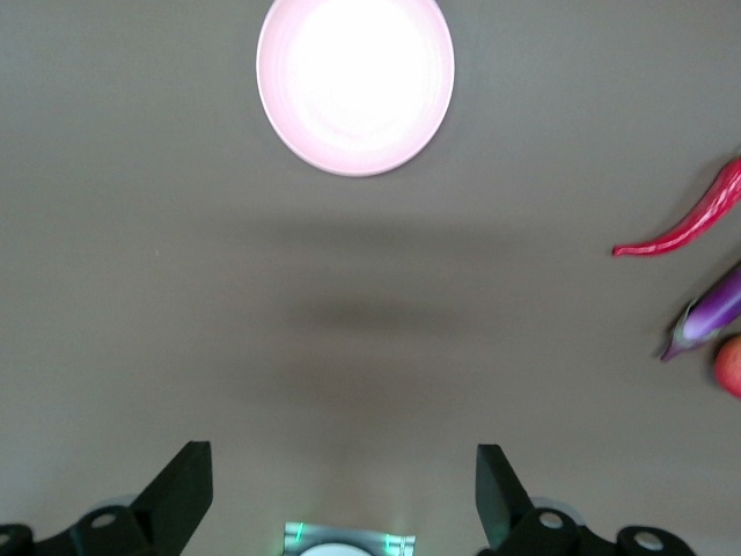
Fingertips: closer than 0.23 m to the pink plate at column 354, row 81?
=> No.
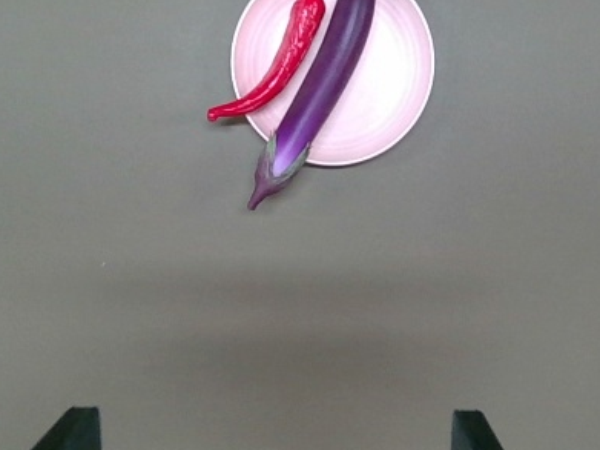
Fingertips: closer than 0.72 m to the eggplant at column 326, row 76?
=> Yes.
